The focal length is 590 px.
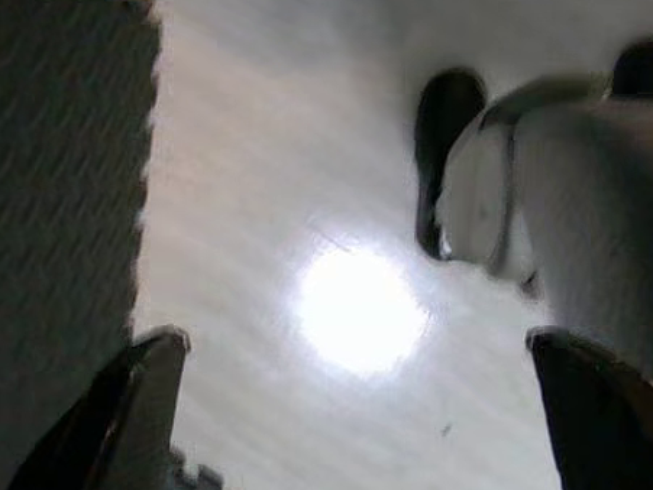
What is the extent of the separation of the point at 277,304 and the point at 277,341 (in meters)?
0.046

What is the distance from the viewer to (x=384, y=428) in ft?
2.291

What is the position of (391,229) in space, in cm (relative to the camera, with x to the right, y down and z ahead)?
(6.9, -1.7, 63.6)

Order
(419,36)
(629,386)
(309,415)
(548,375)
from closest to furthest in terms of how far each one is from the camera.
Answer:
(629,386), (548,375), (419,36), (309,415)

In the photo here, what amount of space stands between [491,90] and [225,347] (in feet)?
1.312

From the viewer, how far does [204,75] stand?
1.964 ft

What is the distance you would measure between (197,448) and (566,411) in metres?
0.682

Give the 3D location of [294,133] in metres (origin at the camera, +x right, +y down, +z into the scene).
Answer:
(-0.033, -0.115, 0.612)

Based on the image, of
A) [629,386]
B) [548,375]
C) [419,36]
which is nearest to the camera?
[629,386]

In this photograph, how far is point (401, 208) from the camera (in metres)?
0.630

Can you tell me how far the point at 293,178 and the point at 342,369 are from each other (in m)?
0.227

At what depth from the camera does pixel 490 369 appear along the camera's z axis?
2.219ft

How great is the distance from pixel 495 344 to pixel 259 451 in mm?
307

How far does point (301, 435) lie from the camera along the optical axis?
704 mm

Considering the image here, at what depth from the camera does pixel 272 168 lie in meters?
0.622

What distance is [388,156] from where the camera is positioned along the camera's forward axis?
2.021 ft

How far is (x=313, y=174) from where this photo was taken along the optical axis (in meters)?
0.623

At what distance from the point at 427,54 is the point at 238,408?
447 mm

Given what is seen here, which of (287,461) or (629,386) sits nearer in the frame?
(629,386)

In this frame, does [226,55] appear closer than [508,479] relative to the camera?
Yes

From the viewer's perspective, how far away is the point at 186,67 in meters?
0.597

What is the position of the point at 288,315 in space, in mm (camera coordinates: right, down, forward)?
(-42, 80, 665)

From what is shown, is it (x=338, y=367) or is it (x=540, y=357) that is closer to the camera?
(x=540, y=357)
